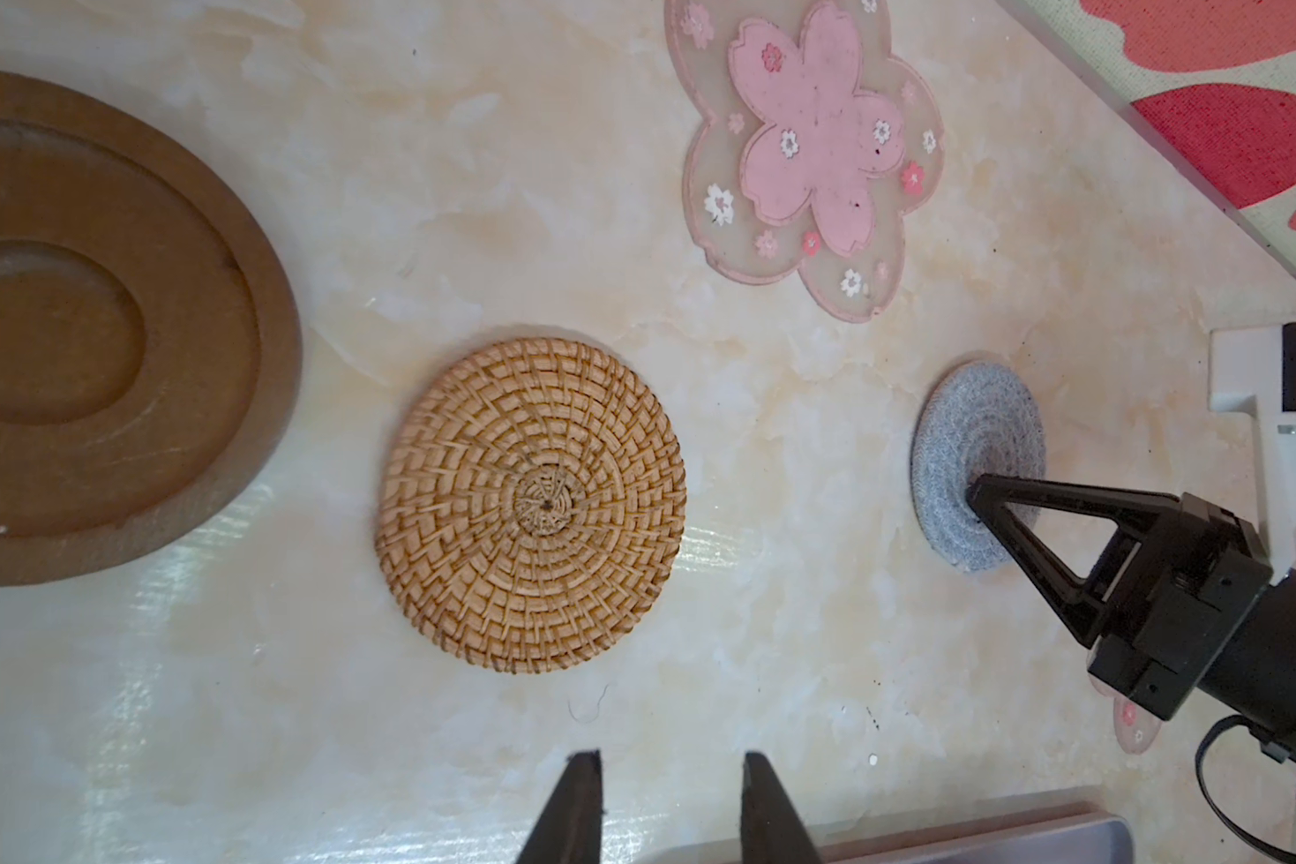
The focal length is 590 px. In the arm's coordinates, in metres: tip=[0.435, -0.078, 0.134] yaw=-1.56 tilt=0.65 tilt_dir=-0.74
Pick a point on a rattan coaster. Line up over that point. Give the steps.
Rattan coaster: pixel (532, 487)
Spot straight below the gripper: (500, 604)
Gap right in the picture ~ 0.010 m
Gap up in the picture ~ 0.036 m
Picture right, in the arm's axes = (cos(yaw), sin(yaw)) = (cos(-1.56), sin(-1.56)) = (0.011, -1.000)
Picture up, in the arm's axes = (-sin(yaw), cos(yaw)) = (1.000, 0.011)
Move = gap right * picture right + gap up * picture up = 0.010 * (0.011, -1.000) + 0.036 * (1.000, 0.011) = (0.036, -0.010) m
Goal = tip + move = (0.435, -0.078) + (0.036, -0.010) = (0.471, -0.088) m
Length of the move = sqrt(0.036**2 + (-0.010)**2) = 0.037 m
Lined up before the move (within 0.02 m)? 0.037 >= 0.02, so no
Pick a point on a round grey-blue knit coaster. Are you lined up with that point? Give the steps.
Round grey-blue knit coaster: pixel (978, 424)
Spot straight below the gripper: (500, 604)
Gap right in the picture ~ 0.249 m
Gap up in the picture ~ 0.057 m
Picture right, in the arm's axes = (cos(yaw), sin(yaw)) = (cos(-1.56), sin(-1.56)) = (0.011, -1.000)
Picture up, in the arm's axes = (-sin(yaw), cos(yaw)) = (1.000, 0.011)
Move = gap right * picture right + gap up * picture up = 0.249 * (0.011, -1.000) + 0.057 * (1.000, 0.011) = (0.060, -0.248) m
Goal = tip + move = (0.435, -0.078) + (0.060, -0.248) = (0.495, -0.326) m
Length of the move = sqrt(0.060**2 + (-0.248)**2) = 0.255 m
Lined up (within 0.02 m)? 0.255 >= 0.02, so no
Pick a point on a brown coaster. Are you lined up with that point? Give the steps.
Brown coaster: pixel (67, 322)
Spot straight below the gripper: (500, 604)
Gap right in the picture ~ -0.105 m
Gap up in the picture ~ 0.078 m
Picture right, in the arm's axes = (cos(yaw), sin(yaw)) = (cos(-1.56), sin(-1.56)) = (0.011, -1.000)
Picture up, in the arm's axes = (-sin(yaw), cos(yaw)) = (1.000, 0.011)
Move = gap right * picture right + gap up * picture up = -0.105 * (0.011, -1.000) + 0.078 * (1.000, 0.011) = (0.077, 0.106) m
Goal = tip + move = (0.435, -0.078) + (0.077, 0.106) = (0.512, 0.028) m
Length of the move = sqrt(0.077**2 + 0.106**2) = 0.131 m
Lined up (within 0.02 m)? 0.131 >= 0.02, so no
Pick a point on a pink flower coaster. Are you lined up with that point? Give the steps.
Pink flower coaster: pixel (814, 156)
Spot straight below the gripper: (500, 604)
Gap right in the picture ~ 0.135 m
Gap up in the picture ~ 0.166 m
Picture right, in the arm's axes = (cos(yaw), sin(yaw)) = (cos(-1.56), sin(-1.56)) = (0.011, -1.000)
Picture up, in the arm's axes = (-sin(yaw), cos(yaw)) = (1.000, 0.011)
Move = gap right * picture right + gap up * picture up = 0.135 * (0.011, -1.000) + 0.166 * (1.000, 0.011) = (0.167, -0.133) m
Goal = tip + move = (0.435, -0.078) + (0.167, -0.133) = (0.602, -0.211) m
Length of the move = sqrt(0.167**2 + (-0.133)**2) = 0.213 m
Lined up (within 0.02 m)? 0.213 >= 0.02, so no
